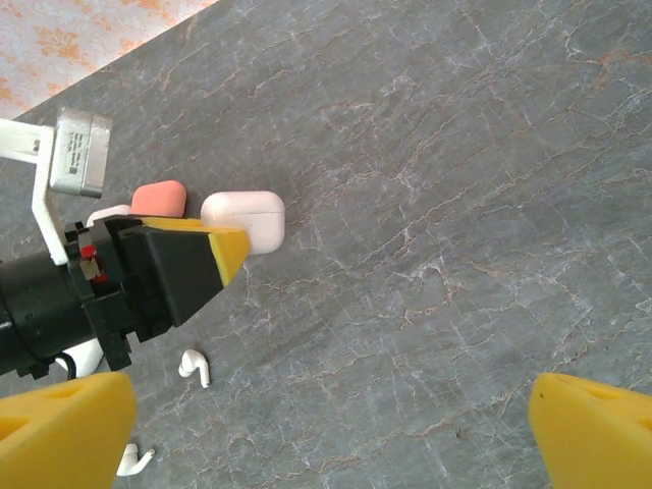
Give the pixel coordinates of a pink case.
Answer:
[160, 197]
